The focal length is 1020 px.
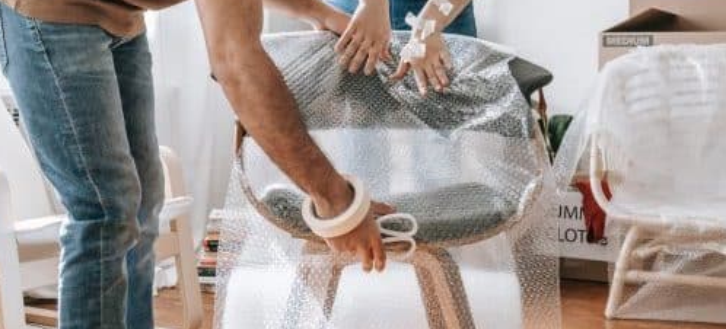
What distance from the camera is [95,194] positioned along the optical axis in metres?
1.27

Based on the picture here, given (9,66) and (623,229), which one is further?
(623,229)

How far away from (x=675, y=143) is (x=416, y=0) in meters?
1.08

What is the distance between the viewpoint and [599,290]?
9.57 ft

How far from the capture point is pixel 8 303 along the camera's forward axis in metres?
1.67

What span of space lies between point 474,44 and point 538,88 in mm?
107

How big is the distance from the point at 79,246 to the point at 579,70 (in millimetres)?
2392

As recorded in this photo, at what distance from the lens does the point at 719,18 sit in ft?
9.43

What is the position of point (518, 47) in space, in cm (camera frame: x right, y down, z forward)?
(53, -40, 352)

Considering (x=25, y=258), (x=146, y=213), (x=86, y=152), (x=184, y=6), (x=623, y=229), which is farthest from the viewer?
(x=184, y=6)

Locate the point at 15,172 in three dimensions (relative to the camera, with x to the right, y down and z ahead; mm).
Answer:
(-799, 18, 2299)

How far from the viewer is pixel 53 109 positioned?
1246mm

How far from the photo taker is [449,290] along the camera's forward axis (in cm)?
125

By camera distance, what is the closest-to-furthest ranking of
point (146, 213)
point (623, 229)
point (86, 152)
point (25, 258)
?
1. point (86, 152)
2. point (146, 213)
3. point (25, 258)
4. point (623, 229)

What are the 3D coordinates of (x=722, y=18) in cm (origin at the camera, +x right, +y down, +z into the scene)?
(98, -40, 287)

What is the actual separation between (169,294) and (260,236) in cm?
150

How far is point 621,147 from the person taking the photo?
260 cm

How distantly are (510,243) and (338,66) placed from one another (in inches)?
12.9

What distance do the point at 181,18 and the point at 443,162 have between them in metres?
1.90

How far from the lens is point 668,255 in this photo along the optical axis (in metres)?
2.65

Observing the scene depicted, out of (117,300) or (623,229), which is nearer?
(117,300)

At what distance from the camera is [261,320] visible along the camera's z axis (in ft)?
5.52
